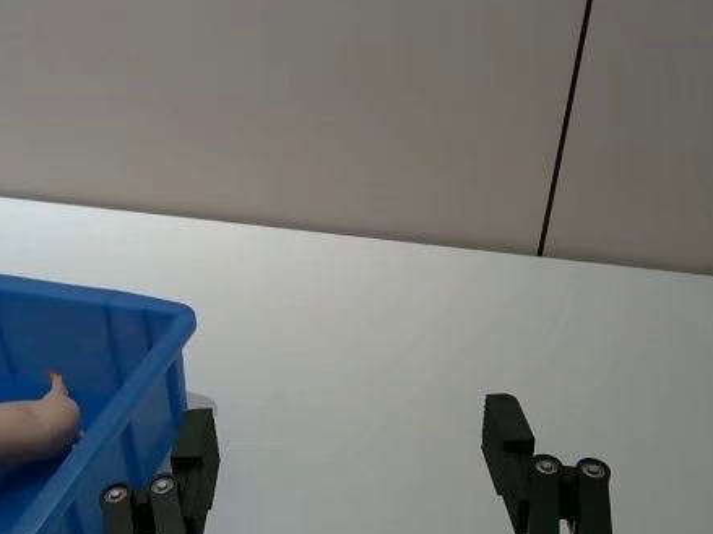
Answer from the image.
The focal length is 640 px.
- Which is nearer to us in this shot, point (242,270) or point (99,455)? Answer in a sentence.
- When point (242,270) and point (99,455) are compared by distance to the camera, the closer is point (99,455).
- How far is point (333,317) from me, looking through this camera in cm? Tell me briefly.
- The range from the camera to point (333,317) is 46 centimeters.
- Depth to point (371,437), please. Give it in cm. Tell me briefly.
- From the lens, point (371,437) is about 37 centimeters away.
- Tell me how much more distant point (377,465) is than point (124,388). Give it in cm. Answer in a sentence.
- Seen from the camera, point (377,465) lies further off than point (124,388) by about 7 centimeters.
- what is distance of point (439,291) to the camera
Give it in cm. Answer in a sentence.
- In this image, the depth of point (439,291) is roughly 49 centimeters.
